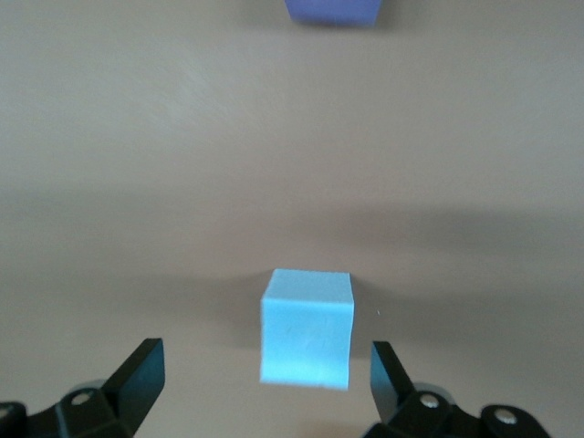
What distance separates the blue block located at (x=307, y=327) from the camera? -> 8.7 inches.
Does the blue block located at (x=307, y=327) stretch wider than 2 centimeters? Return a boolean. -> True
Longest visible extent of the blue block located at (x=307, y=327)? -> 3.2 inches.
